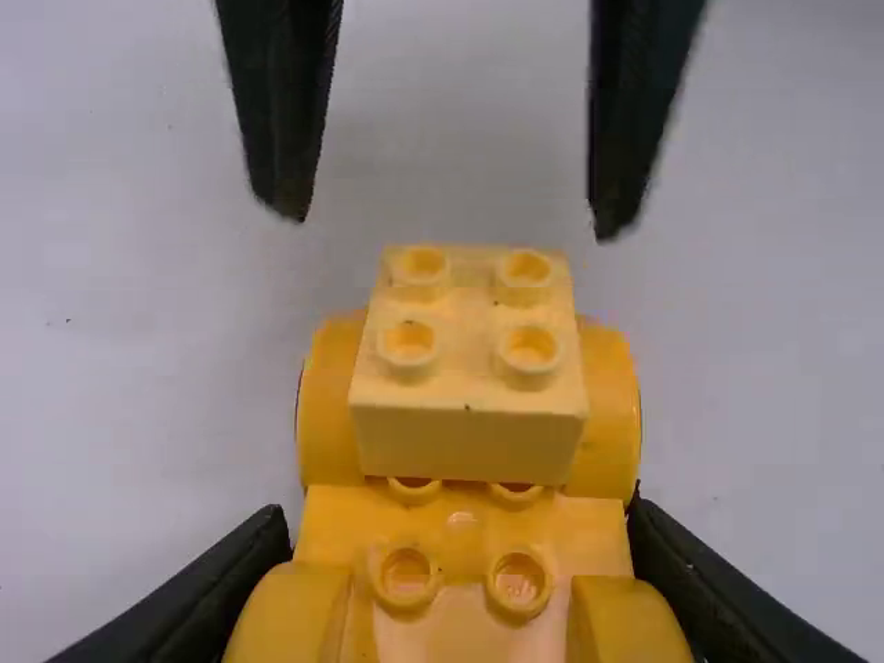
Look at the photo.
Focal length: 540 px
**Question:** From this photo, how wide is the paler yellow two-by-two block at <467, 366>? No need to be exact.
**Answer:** 32 millimeters

